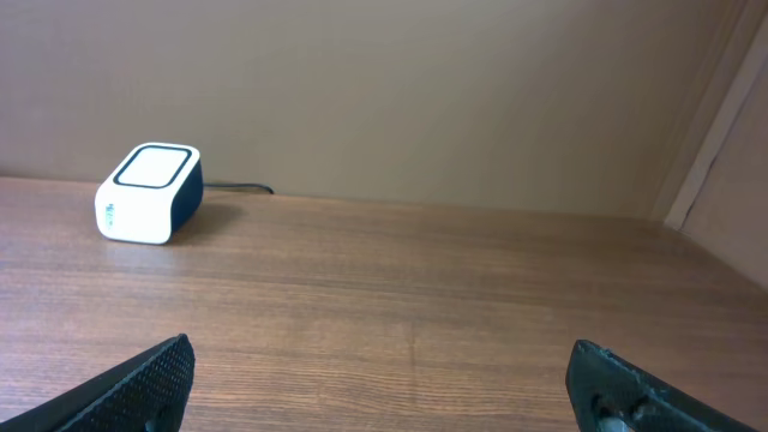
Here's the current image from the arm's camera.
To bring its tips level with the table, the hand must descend 7.4 inches.
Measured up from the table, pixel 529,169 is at 3.0 inches.
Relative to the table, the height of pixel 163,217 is 1.5 inches.
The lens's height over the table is 10.2 inches.
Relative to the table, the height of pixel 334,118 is 5.1 inches.
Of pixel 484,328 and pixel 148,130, pixel 484,328 is lower.
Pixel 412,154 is 3.3 inches above the table.
